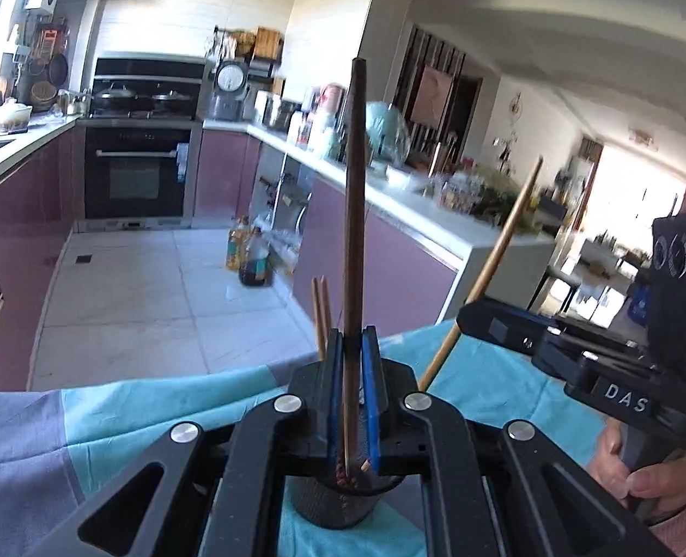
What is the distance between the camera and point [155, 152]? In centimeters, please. 189.0 cm
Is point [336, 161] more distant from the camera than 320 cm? No
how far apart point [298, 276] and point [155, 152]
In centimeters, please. 136.2 cm
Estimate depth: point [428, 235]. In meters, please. 0.865 m
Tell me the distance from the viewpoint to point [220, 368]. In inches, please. 50.9 in
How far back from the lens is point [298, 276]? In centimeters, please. 162.6 cm
